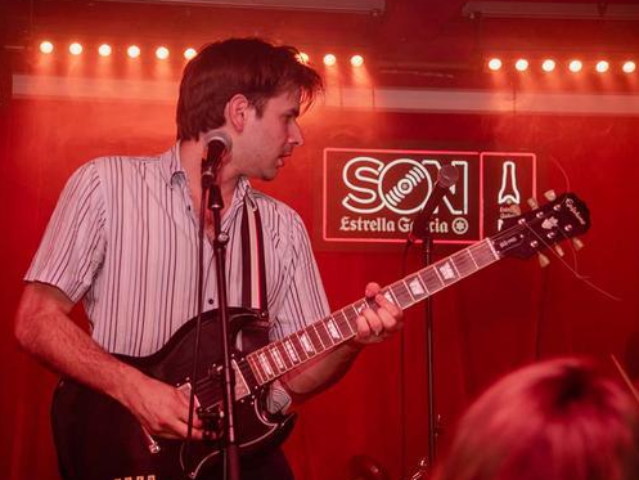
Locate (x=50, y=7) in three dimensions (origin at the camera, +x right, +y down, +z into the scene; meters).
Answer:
(-1.72, -1.49, 5.83)

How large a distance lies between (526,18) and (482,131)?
0.89 m

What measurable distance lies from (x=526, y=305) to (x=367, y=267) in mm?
1195

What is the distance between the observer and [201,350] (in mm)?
2999

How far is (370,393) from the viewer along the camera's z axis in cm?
641

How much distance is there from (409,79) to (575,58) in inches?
45.2

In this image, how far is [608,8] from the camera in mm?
6328

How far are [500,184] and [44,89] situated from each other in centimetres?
330

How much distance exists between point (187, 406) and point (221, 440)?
238 mm

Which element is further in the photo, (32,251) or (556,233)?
(32,251)

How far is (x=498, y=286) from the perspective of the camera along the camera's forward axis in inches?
261

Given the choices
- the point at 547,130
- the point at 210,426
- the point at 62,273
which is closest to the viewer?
the point at 210,426

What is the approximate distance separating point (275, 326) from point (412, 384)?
3089 mm

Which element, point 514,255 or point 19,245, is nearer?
point 514,255

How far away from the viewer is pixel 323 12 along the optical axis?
610cm

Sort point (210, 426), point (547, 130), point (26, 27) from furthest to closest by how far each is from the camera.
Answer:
point (547, 130) → point (26, 27) → point (210, 426)

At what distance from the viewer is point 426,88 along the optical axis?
6753 millimetres

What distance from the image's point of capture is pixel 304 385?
11.0 ft

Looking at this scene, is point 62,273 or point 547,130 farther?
point 547,130

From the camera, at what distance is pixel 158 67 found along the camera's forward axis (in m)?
6.44

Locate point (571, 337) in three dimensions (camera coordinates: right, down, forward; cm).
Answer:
(182, 71, 668)

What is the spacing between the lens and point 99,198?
3252mm

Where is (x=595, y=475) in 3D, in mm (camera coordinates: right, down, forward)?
(302, 257, 1011)
